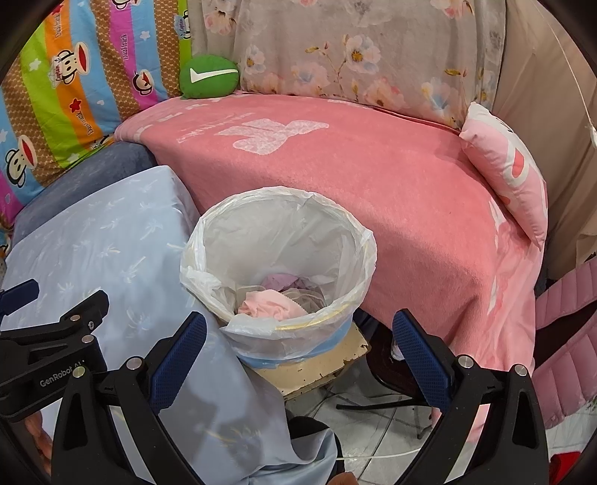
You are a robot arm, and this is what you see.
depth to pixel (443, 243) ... 28.9 centimetres
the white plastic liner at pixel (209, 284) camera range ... 26.1 centimetres
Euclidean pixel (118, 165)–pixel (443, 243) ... 98.4 centimetres
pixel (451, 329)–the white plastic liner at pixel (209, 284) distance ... 38.0 centimetres
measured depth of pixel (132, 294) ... 24.8 centimetres
